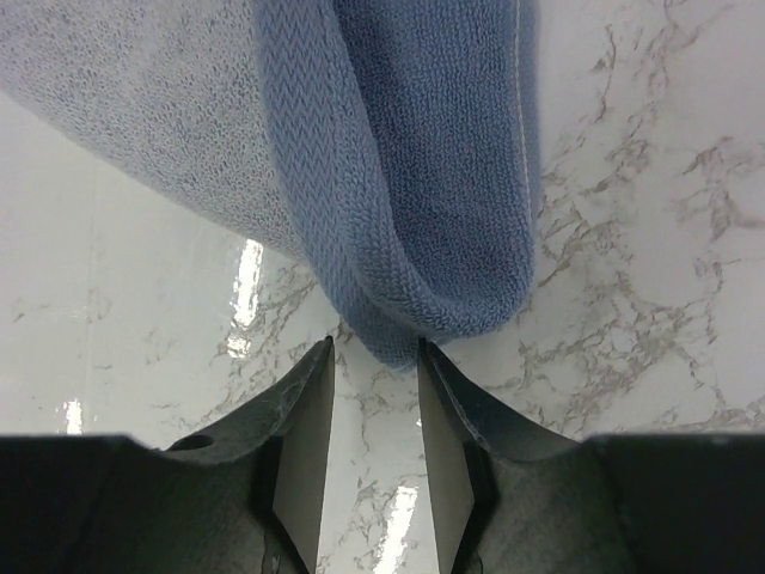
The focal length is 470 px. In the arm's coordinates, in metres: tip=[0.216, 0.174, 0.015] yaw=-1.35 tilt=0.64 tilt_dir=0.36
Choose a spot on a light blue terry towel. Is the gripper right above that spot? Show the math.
Light blue terry towel: at (356, 134)
Spot straight below the gripper: (374, 353)
Error right in the picture ~ -0.002 m
Error up in the picture ~ 0.065 m
Picture right, in the arm's axes = (cos(yaw), sin(yaw)) = (cos(-1.35), sin(-1.35)) = (0.219, -0.976)
Picture up, in the arm's axes = (-sin(yaw), cos(yaw)) = (0.976, 0.219)
Move = error right * picture right + error up * picture up = -0.002 * (0.219, -0.976) + 0.065 * (0.976, 0.219) = (0.063, 0.016) m
Goal = tip + move = (0.216, 0.174) + (0.063, 0.016) = (0.279, 0.190) m
Distance to move = sqrt(0.063**2 + 0.016**2) = 0.065 m
Lined up (within 0.02 m)? 0.065 >= 0.02, so no
